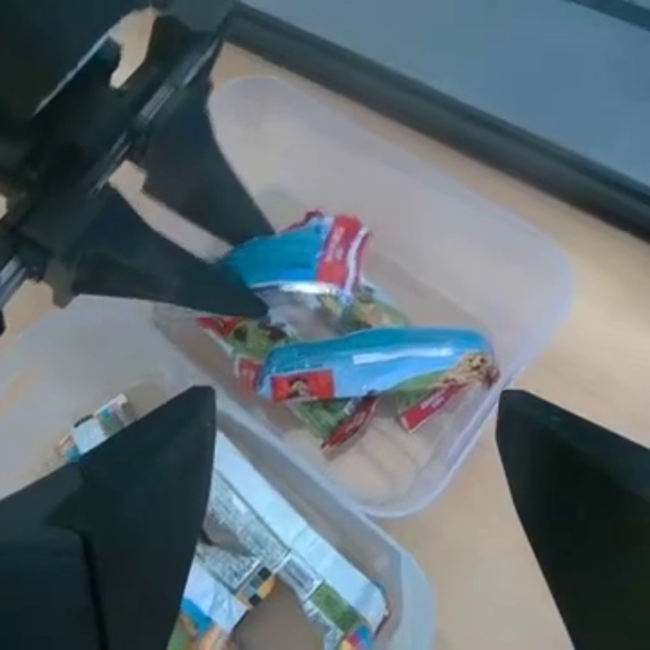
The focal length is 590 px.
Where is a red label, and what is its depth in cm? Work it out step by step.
Position in the image: (300, 385)
Edge pixels: (271, 388), (332, 383)
Size in pixels = √((332 − 271)² + (388 − 383)²) = 61 px
Actual size ≈ 2.9 cm
Distance from the camera = focal length × actual size / size in pixels = 590 × 2.9 / 61 = 28.0 cm
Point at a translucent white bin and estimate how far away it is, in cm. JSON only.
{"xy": [71, 363], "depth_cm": 32.6}
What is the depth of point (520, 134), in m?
0.34
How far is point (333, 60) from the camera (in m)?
0.38
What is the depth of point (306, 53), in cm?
38.6
